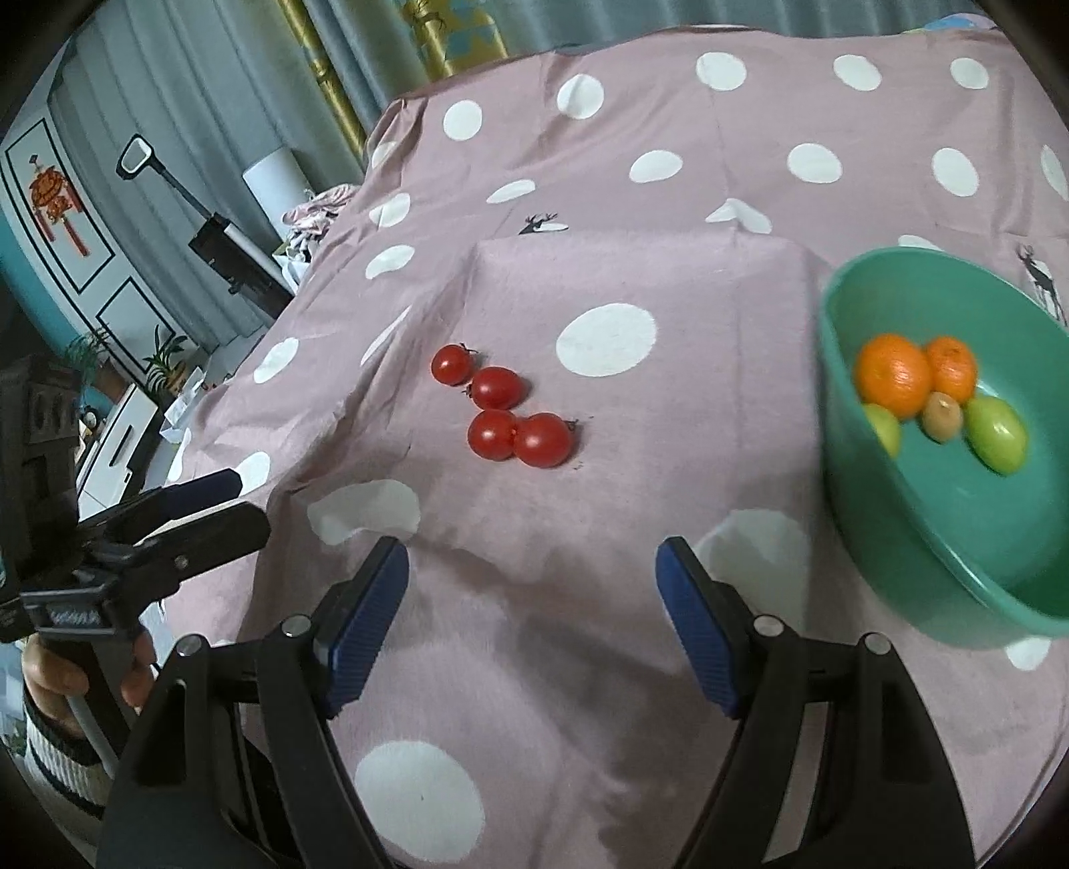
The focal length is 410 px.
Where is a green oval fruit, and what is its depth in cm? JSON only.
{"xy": [885, 424], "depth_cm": 13.5}
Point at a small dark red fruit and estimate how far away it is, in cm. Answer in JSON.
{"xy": [492, 432], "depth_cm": 21.9}
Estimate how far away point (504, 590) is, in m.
0.161
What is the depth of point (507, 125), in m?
0.475
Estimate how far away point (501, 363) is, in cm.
28.3
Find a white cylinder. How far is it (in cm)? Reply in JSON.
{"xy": [276, 179], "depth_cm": 81.5}
